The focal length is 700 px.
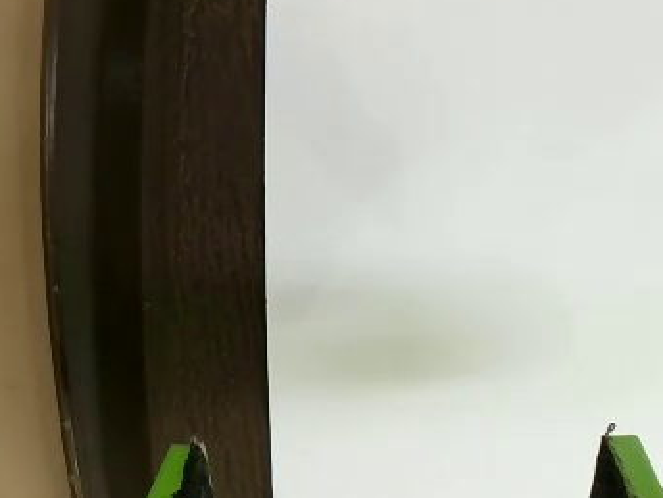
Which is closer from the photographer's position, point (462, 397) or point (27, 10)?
point (27, 10)

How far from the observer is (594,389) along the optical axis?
0.206 metres

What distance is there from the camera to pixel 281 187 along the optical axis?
17.2 centimetres

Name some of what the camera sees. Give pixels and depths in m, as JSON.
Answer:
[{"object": "tray", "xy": [100, 158], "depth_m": 0.157}, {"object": "sheet", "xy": [542, 212], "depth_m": 0.184}]

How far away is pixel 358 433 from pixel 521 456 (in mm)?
55

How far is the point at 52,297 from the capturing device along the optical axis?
0.151 metres

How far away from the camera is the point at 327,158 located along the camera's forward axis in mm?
171

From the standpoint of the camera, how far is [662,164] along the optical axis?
186 millimetres

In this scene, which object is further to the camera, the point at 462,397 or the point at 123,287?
the point at 462,397

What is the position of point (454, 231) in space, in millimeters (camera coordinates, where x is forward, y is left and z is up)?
(182, -32, 5)

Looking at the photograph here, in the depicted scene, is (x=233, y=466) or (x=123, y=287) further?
(x=233, y=466)

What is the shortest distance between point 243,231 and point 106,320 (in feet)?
0.136

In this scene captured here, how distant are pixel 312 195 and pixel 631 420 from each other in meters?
0.133

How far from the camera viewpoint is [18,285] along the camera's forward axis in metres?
0.177

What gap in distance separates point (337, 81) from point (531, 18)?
5.3 cm

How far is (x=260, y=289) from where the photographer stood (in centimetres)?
18.0

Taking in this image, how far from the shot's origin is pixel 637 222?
0.190 m

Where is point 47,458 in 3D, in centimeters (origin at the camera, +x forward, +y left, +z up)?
(19.2, 8.7, -6.3)
